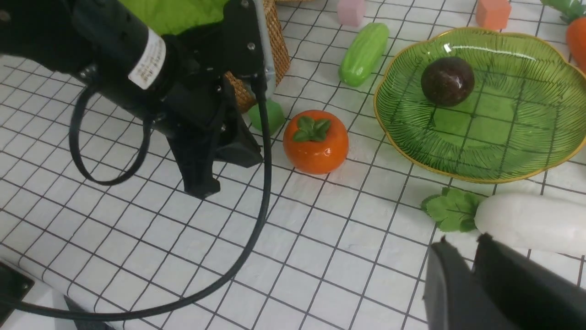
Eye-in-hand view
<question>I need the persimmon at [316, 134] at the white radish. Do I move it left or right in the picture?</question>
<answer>Right.</answer>
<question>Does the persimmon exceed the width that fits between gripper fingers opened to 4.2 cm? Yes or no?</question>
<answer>Yes.</answer>
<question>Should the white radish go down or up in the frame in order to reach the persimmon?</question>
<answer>Up.</answer>
